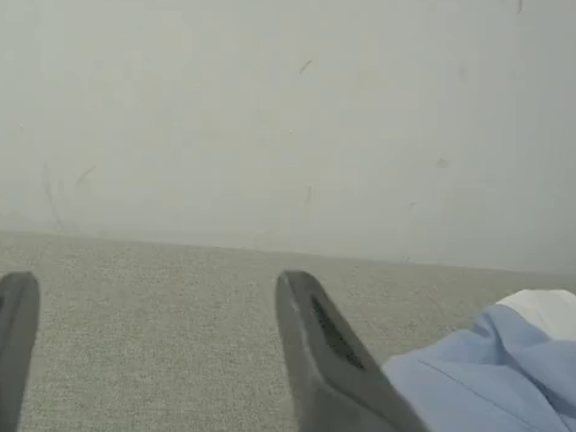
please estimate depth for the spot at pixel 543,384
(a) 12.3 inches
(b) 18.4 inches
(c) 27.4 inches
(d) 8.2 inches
a
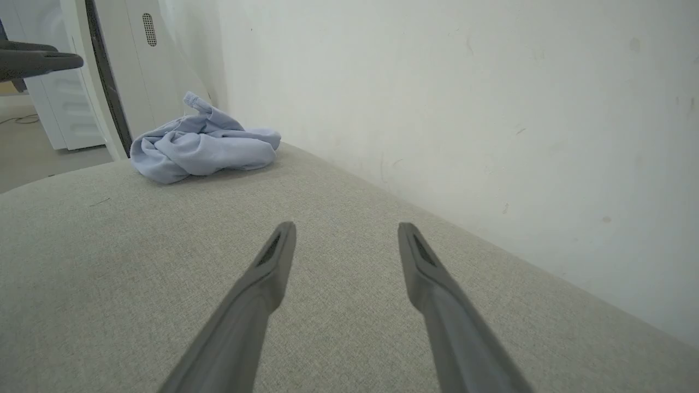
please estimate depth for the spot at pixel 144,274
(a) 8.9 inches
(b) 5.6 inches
a
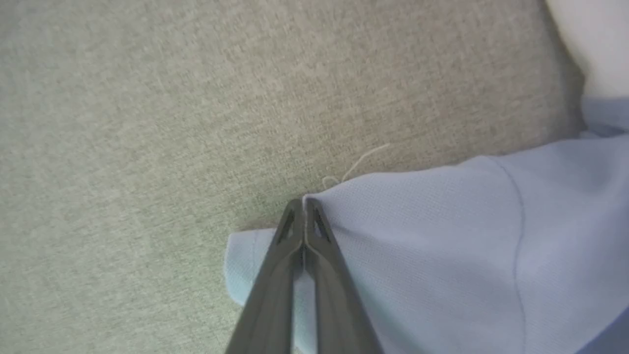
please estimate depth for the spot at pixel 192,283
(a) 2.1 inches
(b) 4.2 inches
b
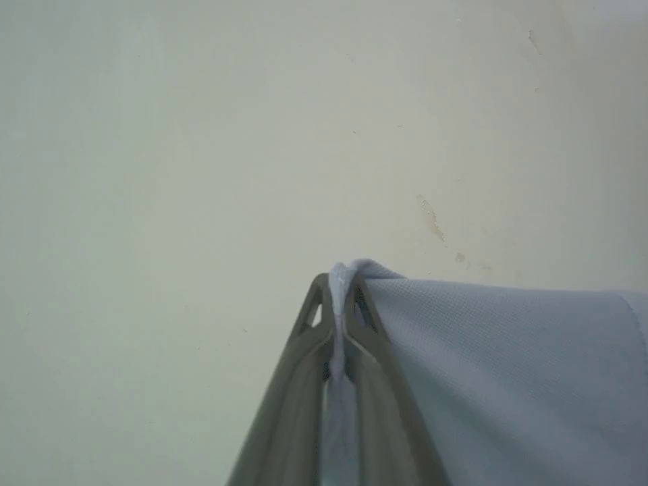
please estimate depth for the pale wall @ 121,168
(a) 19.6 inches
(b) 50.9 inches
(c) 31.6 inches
a
